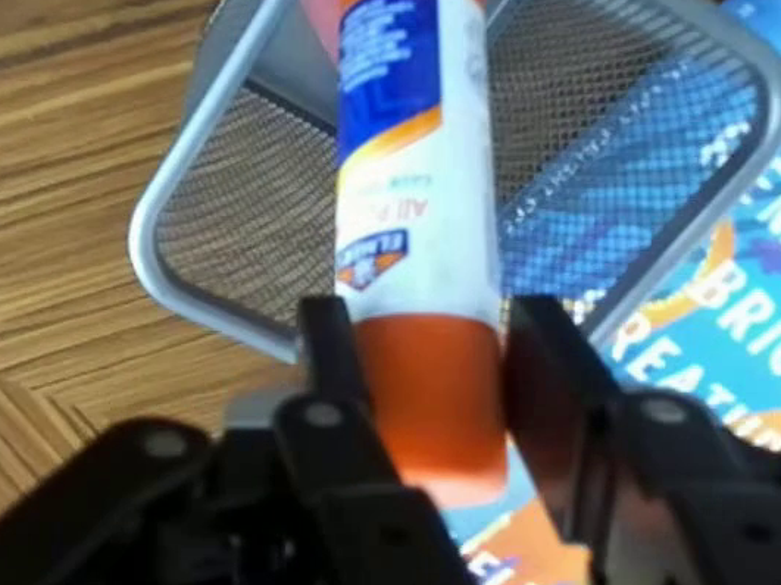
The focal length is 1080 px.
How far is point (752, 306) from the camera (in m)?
0.307
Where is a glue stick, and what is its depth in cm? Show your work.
Location: (414, 224)
Opposite edges: (335, 212), (493, 206)
Apparent size = sqrt((493 - 335)**2 + (212 - 206)**2) = 158 px
Real size ~ 2.7 cm
Depth = focal length * real size / apparent size = 1080 * 2.7 / 158 = 18.5 cm
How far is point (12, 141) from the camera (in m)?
0.302
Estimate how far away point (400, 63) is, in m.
0.191
